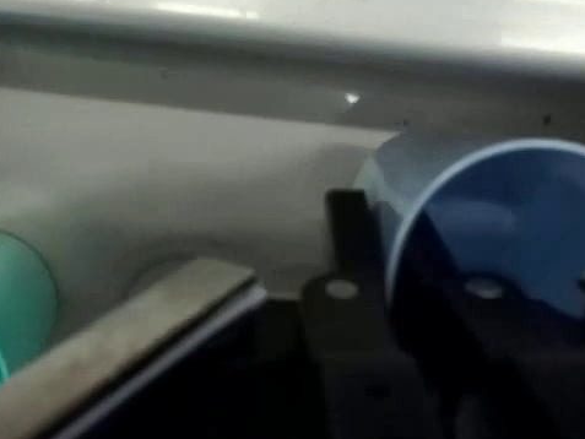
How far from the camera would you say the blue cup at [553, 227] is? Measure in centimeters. About 18.6 centimeters
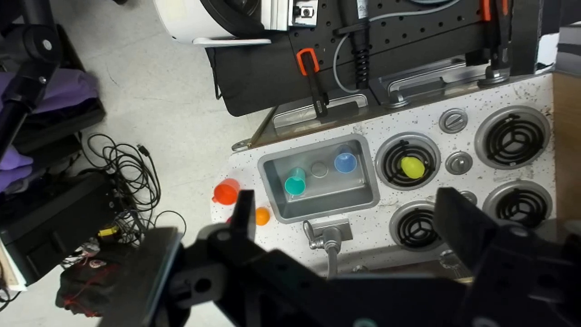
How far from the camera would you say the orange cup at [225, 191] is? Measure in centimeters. About 77.3 centimeters
